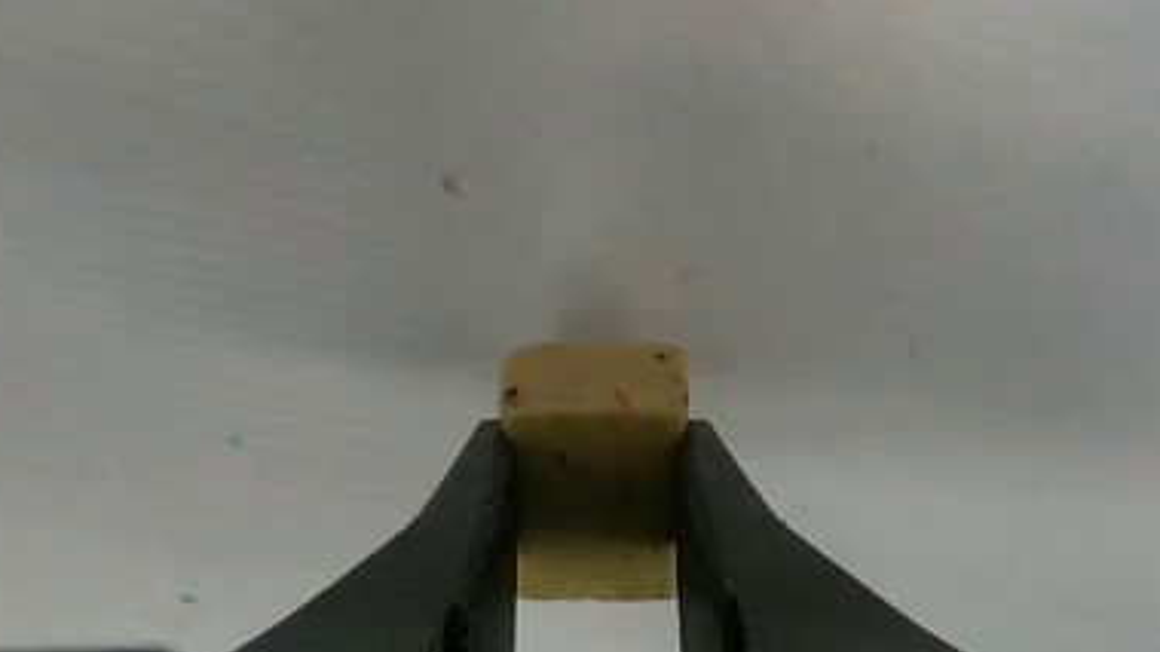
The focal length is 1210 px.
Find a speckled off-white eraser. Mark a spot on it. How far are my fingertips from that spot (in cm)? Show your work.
Where the fingertips would meet: at (603, 424), depth ≈ 14.9 cm
Speckled off-white eraser: at (595, 411), depth ≈ 13.9 cm
Forward = object depth − fingertip depth = 13.9 − 14.9 = -1.0 cm
Right of the fingertips ≈ -0.1 cm
Down from the fingertips ≈ -0.3 cm
Total distance = √(forward² + right² + down²) = √((-1.0)² + (-0.1)² + (-0.3)²) = 1.0 cm
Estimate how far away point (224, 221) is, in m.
0.148
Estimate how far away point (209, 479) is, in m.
0.172
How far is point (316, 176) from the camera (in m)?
0.144
